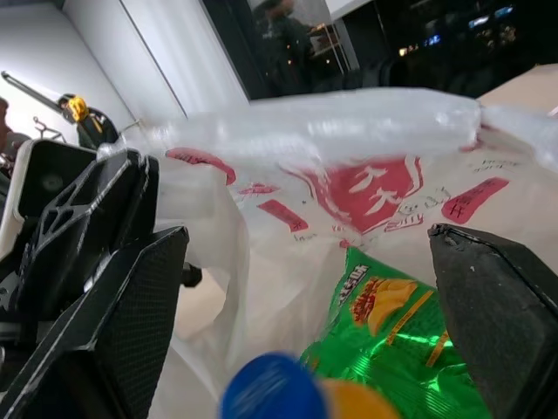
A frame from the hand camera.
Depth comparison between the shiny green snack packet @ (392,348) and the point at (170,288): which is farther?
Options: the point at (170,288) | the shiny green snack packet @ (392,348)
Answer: the shiny green snack packet @ (392,348)
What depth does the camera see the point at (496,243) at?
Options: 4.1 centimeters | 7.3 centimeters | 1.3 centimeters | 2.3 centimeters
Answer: 7.3 centimeters
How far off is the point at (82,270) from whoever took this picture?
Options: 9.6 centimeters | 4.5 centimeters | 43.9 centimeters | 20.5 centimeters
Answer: 9.6 centimeters
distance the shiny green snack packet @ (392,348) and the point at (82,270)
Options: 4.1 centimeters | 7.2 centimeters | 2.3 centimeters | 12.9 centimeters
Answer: 12.9 centimeters
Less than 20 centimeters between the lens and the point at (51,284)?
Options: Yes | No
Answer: Yes
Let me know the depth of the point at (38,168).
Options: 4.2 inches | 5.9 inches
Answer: 5.9 inches
